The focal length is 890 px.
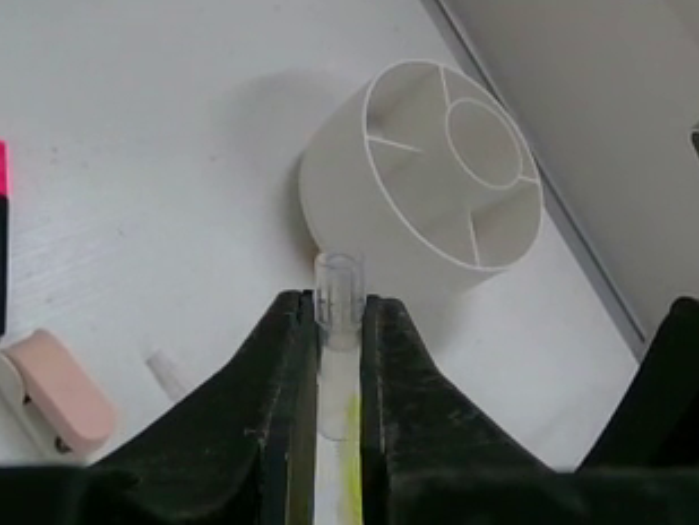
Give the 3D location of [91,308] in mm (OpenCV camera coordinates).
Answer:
(-138, 24, 480)

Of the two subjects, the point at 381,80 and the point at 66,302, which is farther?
the point at 381,80

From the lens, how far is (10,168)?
1.584 ft

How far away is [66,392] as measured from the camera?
419 millimetres

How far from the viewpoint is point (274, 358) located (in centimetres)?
11.2

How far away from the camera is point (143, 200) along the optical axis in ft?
1.721

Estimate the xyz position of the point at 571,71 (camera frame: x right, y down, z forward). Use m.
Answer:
(0.201, -0.173, 0.786)

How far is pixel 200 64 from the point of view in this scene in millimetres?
588

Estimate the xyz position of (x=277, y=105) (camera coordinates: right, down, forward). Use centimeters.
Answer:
(-5.0, -11.0, 61.7)

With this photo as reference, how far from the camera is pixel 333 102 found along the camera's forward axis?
650 mm

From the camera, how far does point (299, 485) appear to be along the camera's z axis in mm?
95

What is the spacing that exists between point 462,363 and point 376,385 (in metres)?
0.534

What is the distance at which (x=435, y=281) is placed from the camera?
0.540 meters

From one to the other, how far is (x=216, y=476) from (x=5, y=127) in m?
0.459

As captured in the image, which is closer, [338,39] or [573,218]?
[338,39]

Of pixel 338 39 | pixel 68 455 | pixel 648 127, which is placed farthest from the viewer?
pixel 648 127

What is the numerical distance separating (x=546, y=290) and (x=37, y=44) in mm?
422

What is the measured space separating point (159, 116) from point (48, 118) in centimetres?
7.1

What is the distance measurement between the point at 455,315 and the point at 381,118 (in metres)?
0.154

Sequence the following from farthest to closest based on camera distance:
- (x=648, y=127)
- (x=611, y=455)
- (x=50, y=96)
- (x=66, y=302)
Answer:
(x=648, y=127) → (x=50, y=96) → (x=66, y=302) → (x=611, y=455)

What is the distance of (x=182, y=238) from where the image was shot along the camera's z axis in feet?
1.739

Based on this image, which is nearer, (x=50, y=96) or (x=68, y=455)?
(x=68, y=455)

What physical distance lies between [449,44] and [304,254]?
309mm
